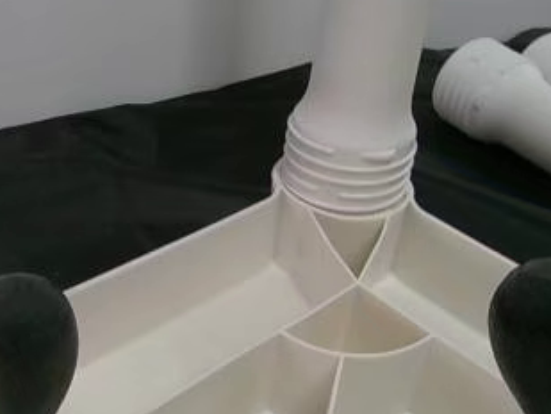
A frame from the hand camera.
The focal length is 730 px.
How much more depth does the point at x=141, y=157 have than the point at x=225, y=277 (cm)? 9.6
